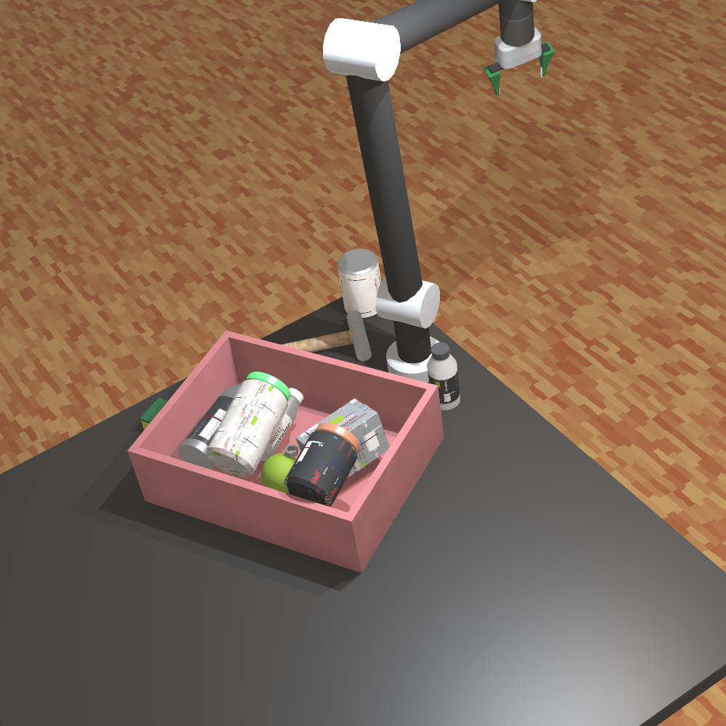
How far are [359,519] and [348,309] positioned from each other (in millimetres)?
587

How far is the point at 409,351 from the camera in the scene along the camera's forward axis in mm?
2254

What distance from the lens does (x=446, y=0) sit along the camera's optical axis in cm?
200.3

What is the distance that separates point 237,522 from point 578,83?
2.773m

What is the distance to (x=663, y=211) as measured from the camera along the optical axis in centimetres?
384.6

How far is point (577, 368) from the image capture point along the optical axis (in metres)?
3.413

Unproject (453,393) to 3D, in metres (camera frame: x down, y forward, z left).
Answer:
(0.051, 2.209, -0.151)

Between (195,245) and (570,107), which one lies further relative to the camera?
(570,107)

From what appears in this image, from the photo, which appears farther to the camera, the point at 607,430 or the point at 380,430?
the point at 607,430

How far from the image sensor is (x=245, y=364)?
7.485 feet

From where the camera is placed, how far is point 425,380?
7.455 feet

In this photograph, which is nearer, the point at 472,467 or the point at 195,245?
the point at 472,467

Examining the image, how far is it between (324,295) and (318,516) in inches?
72.98

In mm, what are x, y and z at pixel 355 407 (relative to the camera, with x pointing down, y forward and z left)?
(71, 2110, 12)

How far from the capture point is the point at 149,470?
82.20 inches

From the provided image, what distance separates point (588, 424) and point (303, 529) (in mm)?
1430

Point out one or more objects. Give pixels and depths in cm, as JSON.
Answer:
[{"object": "jar", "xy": [323, 465], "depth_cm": 195.3}, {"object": "can", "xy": [359, 281], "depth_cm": 236.4}]

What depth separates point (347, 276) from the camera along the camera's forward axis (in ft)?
7.754
